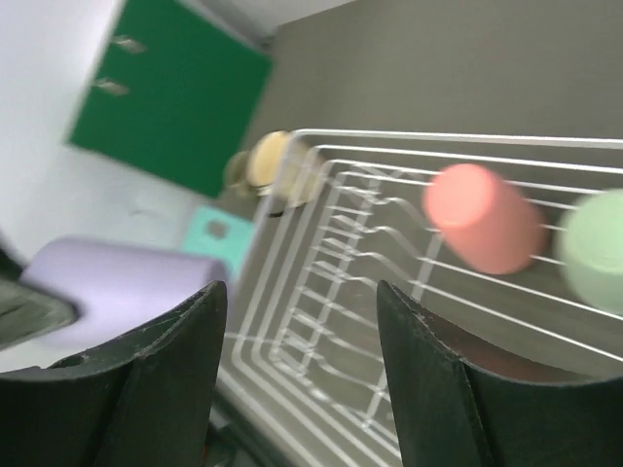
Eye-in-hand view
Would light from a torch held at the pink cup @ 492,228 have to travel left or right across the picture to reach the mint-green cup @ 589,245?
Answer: right
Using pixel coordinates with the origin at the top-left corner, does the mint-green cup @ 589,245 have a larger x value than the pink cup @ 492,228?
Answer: yes
